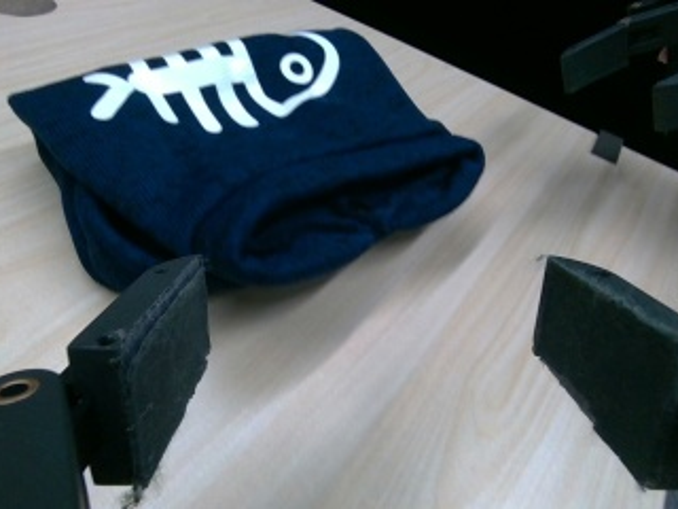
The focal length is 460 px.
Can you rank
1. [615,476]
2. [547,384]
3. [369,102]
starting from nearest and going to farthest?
[615,476] < [547,384] < [369,102]

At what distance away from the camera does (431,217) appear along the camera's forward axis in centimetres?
21.9

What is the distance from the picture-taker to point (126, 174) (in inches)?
7.18

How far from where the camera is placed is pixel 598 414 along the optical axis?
80 millimetres

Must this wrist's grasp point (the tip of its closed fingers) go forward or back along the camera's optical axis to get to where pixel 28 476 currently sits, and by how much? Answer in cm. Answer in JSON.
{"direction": "back", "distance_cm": 6.6}

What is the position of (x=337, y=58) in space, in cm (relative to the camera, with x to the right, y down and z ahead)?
(-0.1, -12.2, 28.6)

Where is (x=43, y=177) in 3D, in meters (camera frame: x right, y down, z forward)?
(-0.153, -0.040, 0.235)

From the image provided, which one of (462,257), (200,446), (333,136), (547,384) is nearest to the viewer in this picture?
(200,446)

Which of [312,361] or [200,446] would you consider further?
[312,361]

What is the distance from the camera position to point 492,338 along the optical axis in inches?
8.62

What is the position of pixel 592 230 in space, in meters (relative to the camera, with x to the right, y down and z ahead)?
(0.162, -0.016, 0.295)

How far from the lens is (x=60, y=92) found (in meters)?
0.208

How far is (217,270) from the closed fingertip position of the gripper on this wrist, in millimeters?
71

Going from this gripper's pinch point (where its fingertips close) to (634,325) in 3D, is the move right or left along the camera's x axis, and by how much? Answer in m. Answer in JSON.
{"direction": "right", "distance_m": 0.038}

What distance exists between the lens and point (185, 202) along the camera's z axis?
177 mm

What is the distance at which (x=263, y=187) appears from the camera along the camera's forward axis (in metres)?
0.176

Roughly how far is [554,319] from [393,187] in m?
0.146

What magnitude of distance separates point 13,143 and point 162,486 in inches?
8.16

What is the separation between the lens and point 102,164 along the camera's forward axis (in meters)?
0.184

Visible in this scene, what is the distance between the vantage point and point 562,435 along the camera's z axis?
0.190m

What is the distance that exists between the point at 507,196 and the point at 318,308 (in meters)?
0.164

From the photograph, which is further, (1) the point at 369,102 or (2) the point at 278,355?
(1) the point at 369,102

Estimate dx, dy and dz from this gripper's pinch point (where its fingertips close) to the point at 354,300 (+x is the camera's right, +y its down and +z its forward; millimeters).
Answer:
(-1, 14, 106)

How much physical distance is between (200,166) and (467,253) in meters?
0.149

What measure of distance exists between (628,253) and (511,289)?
98 millimetres

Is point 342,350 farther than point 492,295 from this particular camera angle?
No

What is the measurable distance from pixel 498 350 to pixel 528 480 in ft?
0.188
